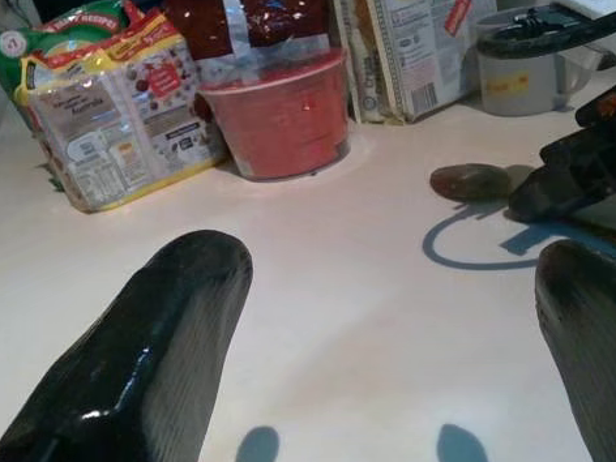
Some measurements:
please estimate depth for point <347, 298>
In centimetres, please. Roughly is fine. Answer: 27 centimetres.
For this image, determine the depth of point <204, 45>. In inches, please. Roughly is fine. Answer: 19 inches.
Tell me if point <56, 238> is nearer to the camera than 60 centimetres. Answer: Yep.
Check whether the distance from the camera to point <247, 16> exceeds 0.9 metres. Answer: Nope.
